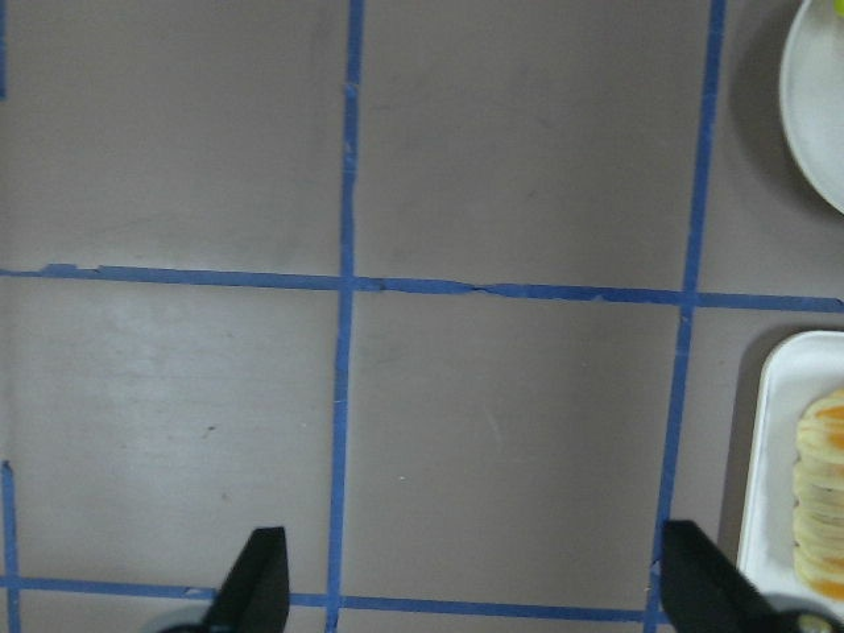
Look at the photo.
TCP to the plate located at (813, 56), side/vertical/depth components? Round it. Spell it out. Right: twenty-four centimetres, up: twenty centimetres, forward: twenty-six centimetres
